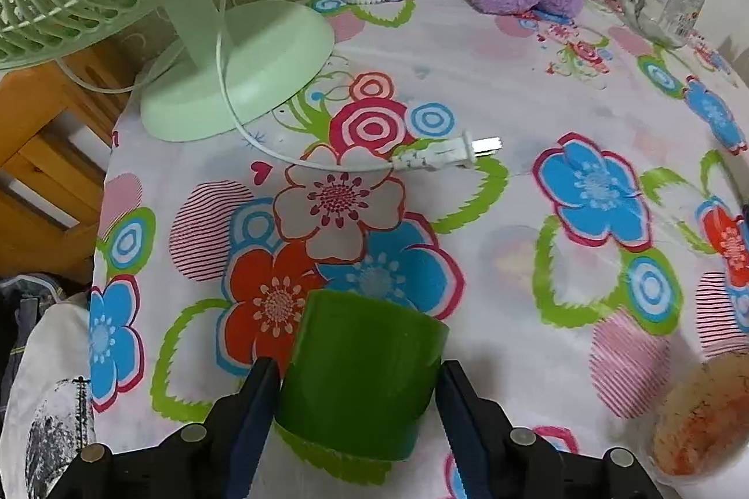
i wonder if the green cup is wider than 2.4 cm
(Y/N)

Y

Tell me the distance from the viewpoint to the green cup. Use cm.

9.9 cm

